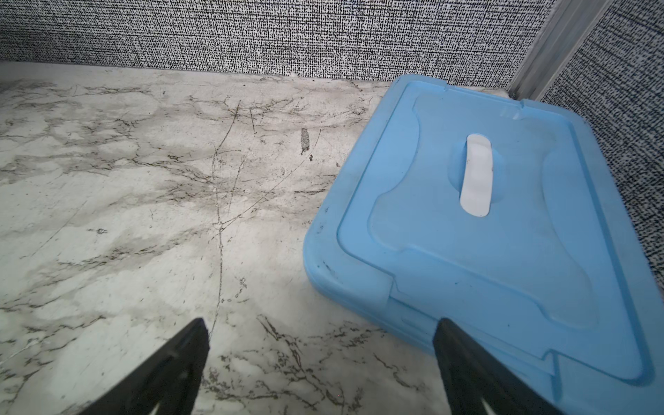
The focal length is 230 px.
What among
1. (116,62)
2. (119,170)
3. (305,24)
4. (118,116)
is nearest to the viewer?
(119,170)

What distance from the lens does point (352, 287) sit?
0.160 m

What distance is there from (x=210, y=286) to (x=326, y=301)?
86 millimetres

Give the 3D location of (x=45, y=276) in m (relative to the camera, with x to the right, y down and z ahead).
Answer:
(-0.216, 0.049, 0.167)

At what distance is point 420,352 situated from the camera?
6.17 inches

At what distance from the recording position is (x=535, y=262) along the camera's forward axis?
0.182 meters

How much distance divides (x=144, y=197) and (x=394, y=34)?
0.395 meters

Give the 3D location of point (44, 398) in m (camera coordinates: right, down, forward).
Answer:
(-0.165, 0.102, 0.130)

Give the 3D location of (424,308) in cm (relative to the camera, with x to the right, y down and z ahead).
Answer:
(6.0, 6.2, 15.8)

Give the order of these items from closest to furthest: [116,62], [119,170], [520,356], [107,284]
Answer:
[520,356]
[107,284]
[119,170]
[116,62]

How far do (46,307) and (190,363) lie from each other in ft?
0.543

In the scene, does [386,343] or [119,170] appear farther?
[119,170]

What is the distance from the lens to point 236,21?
353mm

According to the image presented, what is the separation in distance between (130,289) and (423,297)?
20.8cm

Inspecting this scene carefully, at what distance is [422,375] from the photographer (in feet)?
0.491

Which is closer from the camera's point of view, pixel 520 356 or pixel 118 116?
pixel 520 356

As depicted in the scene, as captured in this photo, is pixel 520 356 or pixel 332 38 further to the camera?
pixel 332 38

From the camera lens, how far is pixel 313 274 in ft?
0.555

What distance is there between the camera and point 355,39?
36.7 cm

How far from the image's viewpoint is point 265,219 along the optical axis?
0.681 feet

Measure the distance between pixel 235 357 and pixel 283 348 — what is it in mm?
30

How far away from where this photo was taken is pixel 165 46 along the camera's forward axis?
1.247 feet

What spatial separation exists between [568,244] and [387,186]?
14.3cm
